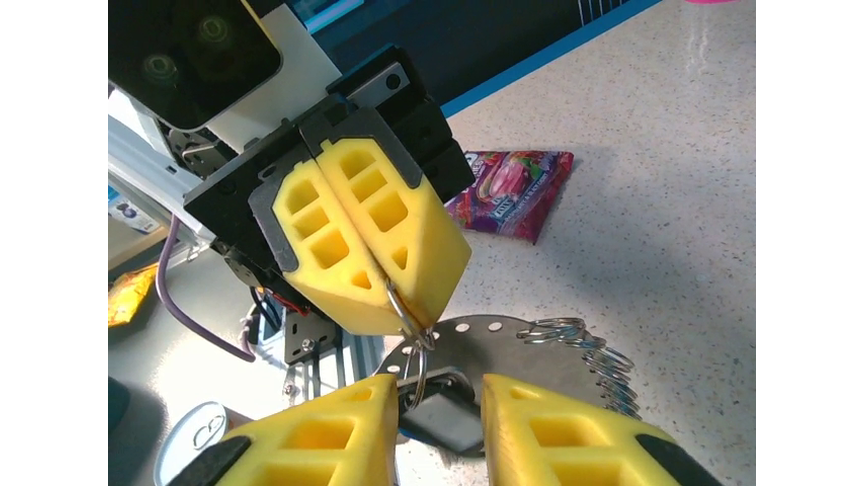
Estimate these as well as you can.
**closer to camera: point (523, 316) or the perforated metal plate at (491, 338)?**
The perforated metal plate at (491, 338).

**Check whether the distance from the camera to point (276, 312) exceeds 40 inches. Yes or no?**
No.

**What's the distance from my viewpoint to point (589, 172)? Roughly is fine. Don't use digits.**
Eighteen inches.

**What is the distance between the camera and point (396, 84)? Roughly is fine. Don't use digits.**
Six inches.

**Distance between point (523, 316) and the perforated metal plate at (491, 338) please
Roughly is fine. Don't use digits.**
Ten inches.

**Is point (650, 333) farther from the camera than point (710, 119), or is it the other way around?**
Point (710, 119).

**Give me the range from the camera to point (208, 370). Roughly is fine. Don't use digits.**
Twenty inches.

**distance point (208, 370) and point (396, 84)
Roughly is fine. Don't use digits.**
Nineteen inches.

